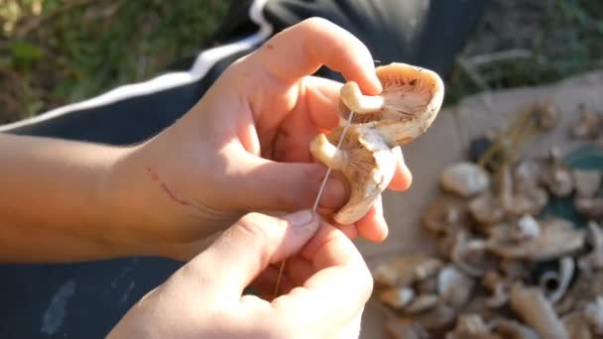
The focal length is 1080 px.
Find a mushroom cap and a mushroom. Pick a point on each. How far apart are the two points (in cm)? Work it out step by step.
Mushroom cap: pixel (398, 102), depth ≈ 57.4 cm
Mushroom: pixel (378, 133), depth ≈ 56.4 cm
Difference in the image plane ≈ 2.0 cm
Depth difference = 57.4 − 56.4 = 1.0 cm
Distance = √(difference in the image plane² + depth difference²) = √(2.0² + 1.0²) = 2.2 cm
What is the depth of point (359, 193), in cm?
55.8
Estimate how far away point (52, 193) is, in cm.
65.1
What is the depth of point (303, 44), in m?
0.584
